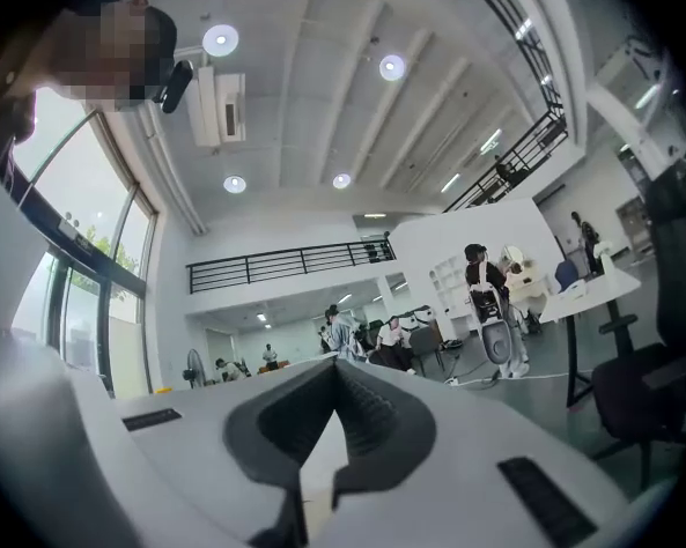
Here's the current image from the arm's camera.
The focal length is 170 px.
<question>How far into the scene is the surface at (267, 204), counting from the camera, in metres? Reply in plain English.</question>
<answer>From the lens, the surface at (267, 204) is about 4.948 m away.</answer>
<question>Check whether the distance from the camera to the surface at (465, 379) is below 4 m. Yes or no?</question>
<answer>Yes.</answer>
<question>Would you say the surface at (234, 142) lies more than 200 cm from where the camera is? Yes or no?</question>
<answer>Yes.</answer>
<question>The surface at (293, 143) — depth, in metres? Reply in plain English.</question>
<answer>Seen from the camera, the surface at (293, 143) lies at a depth of 3.962 m.</answer>
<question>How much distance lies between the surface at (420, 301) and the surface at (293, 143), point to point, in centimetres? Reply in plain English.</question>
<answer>The 3D distance between the surface at (420, 301) and the surface at (293, 143) comes to 554.7 cm.</answer>
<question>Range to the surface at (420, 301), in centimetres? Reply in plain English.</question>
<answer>The surface at (420, 301) sits 455.9 cm from the camera.</answer>
